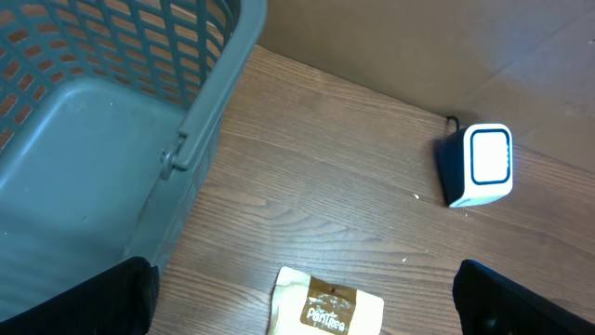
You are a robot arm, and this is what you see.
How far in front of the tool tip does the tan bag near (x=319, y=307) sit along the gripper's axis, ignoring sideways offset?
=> Looks like 8.4 in.
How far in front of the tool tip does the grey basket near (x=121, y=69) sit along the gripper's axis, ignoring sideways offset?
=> Looks like 14.0 in.
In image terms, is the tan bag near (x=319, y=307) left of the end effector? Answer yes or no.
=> No.
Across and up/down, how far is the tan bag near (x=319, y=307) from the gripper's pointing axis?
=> It's 1.1 in to the right and 10.9 in down in the gripper's frame.
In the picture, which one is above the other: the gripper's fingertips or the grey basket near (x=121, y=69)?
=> The grey basket near (x=121, y=69) appears above the gripper's fingertips in the picture.
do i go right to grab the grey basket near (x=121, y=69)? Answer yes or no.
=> No.
